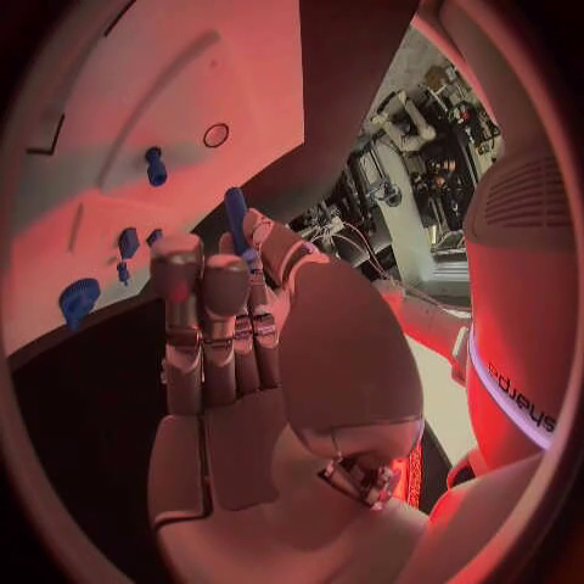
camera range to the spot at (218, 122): 9.5 centimeters.
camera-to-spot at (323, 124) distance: 17.1 centimeters.
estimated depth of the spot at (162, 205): 13.0 centimeters.
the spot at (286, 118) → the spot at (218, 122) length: 7.5 centimeters.
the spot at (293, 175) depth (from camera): 27.7 centimeters.
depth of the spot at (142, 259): 18.0 centimeters.
